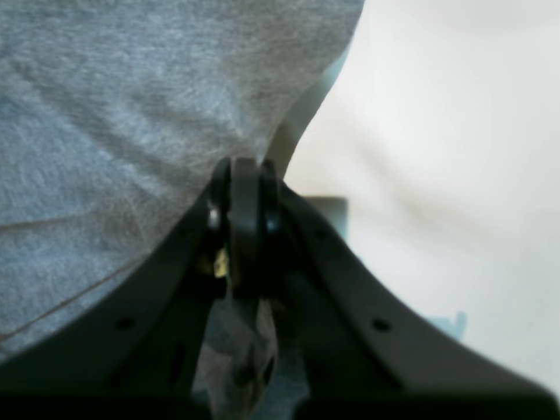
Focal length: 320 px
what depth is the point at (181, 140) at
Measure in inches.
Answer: 5.6 in
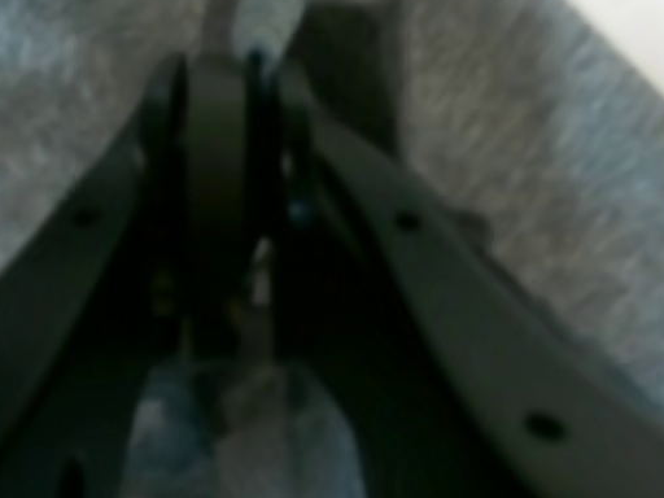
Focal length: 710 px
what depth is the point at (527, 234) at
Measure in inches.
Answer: 5.4 in
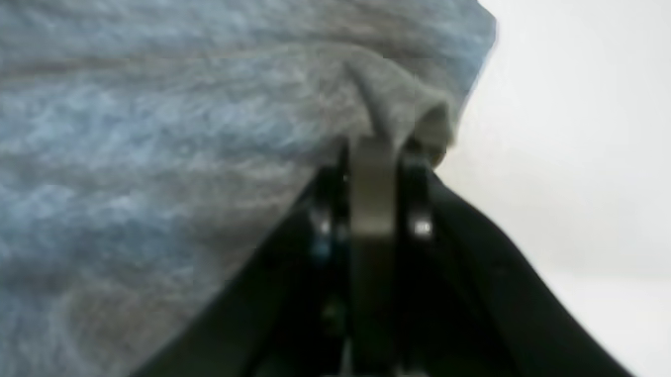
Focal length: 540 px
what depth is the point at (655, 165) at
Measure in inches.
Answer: 7.4 in
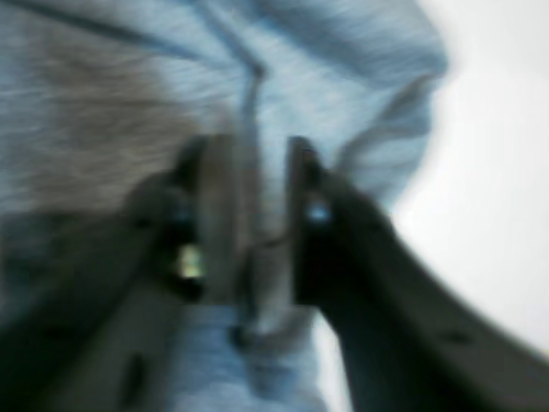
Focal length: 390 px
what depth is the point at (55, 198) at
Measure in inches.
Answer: 5.5 in
